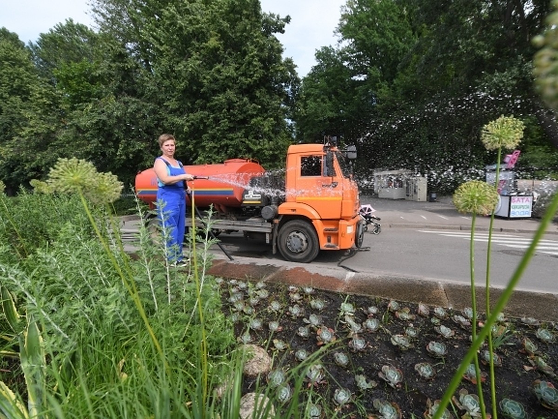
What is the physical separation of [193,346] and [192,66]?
1346cm

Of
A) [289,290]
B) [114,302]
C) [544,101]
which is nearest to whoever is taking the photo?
[544,101]

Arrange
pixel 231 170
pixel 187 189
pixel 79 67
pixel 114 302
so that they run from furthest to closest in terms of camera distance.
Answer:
pixel 79 67 → pixel 231 170 → pixel 187 189 → pixel 114 302

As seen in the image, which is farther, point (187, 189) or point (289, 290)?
point (187, 189)

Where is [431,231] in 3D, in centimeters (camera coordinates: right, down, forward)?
(507, 72, 973)

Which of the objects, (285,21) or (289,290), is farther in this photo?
(285,21)

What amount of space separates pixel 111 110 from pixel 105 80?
3.75 metres

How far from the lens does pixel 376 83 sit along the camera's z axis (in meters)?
22.0

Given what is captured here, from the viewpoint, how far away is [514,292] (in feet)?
10.6

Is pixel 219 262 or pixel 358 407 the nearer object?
pixel 358 407

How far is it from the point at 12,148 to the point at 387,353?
23797 mm

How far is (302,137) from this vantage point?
942 inches

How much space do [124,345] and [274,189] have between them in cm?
457

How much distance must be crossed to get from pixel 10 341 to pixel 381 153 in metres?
26.1

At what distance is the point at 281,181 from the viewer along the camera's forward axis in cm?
591

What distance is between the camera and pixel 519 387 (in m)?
1.71

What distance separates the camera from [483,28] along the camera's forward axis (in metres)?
11.5

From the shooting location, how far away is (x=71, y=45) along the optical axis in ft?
86.8

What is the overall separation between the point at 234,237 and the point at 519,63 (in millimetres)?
11697

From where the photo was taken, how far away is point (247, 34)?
13375 mm

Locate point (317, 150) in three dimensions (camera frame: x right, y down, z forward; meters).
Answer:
(0.69, -1.07, 5.25)

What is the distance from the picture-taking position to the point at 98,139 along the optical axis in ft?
46.0

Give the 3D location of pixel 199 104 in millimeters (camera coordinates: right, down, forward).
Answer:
(-3678, -4886, 13555)
